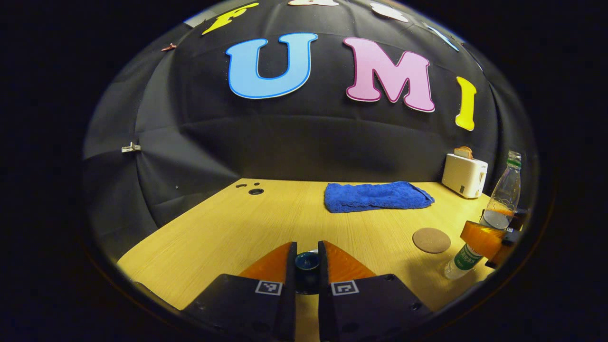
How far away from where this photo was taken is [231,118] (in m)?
0.469

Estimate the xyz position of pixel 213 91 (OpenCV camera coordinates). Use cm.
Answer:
(-34.4, -35.0, 41.3)

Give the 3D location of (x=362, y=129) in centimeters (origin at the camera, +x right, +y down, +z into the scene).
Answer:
(19.3, -16.1, 45.4)

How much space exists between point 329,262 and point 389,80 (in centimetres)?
55.7

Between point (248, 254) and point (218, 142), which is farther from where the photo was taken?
point (218, 142)

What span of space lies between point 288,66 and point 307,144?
314mm

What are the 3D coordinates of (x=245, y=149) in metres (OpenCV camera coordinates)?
(-0.220, -0.100, 0.530)

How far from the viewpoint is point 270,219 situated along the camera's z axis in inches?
13.97

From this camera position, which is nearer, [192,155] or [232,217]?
[232,217]

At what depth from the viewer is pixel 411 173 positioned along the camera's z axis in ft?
1.652

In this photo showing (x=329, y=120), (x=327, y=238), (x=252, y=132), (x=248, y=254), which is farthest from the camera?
(x=252, y=132)

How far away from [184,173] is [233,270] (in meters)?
0.565

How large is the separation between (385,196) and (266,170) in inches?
17.41

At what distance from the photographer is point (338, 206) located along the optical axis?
0.389 metres

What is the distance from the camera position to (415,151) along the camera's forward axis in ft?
1.497

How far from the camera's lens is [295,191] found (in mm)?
518

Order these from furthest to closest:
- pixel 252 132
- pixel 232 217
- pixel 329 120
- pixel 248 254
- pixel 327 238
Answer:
pixel 252 132 → pixel 329 120 → pixel 232 217 → pixel 327 238 → pixel 248 254

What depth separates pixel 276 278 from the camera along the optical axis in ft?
0.215

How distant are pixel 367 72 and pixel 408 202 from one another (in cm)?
47.7

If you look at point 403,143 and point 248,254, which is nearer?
point 248,254

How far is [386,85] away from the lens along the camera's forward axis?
35.9cm

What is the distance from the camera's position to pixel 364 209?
0.378 metres

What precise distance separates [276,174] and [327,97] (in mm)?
370
